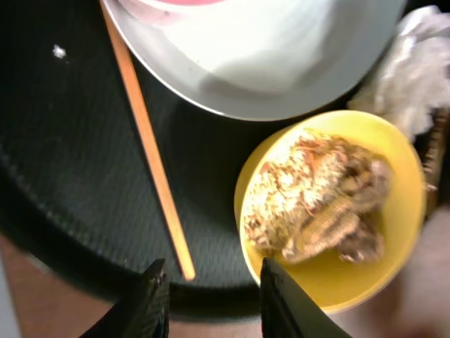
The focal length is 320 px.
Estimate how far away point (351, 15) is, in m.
0.209
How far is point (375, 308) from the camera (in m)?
0.270
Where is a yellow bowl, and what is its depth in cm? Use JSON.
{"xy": [338, 283], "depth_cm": 20.2}
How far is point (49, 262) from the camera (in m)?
0.172
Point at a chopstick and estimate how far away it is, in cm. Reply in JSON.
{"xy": [124, 61], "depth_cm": 17.5}
